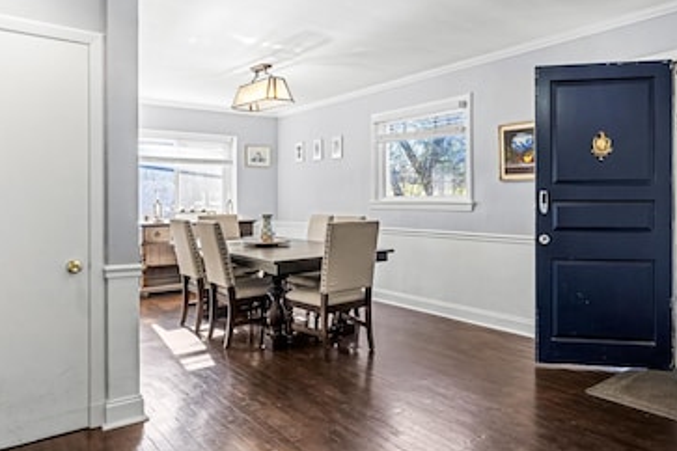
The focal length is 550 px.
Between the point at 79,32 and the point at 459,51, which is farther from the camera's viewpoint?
the point at 459,51

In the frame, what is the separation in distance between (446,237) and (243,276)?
1907mm

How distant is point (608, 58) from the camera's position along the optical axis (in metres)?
3.76

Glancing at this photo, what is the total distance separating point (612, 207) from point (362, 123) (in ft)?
11.3

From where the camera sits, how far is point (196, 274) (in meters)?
4.99

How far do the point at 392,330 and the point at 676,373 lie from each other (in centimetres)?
227

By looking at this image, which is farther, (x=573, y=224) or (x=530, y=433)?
(x=573, y=224)

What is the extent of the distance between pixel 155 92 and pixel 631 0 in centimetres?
525

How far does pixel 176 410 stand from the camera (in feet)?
10.7

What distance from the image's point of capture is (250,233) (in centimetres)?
742

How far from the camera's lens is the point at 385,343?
4431mm

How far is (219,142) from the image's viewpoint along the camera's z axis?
7791 millimetres

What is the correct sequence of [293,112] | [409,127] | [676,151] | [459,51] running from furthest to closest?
1. [293,112]
2. [409,127]
3. [459,51]
4. [676,151]

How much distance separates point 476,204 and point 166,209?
14.1ft

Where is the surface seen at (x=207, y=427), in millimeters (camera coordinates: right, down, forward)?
(-639, 1030, 3002)

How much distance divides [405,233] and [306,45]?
87.5 inches

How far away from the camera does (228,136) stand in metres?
7.79

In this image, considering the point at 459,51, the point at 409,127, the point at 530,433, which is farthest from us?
the point at 409,127

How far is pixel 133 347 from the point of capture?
3143 millimetres

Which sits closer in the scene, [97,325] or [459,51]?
[97,325]

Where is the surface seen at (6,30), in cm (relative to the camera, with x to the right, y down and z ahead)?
(-150, -91, 282)

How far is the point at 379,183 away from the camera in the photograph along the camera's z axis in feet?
20.4

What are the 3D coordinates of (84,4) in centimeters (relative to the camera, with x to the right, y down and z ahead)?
(-125, -112, 301)
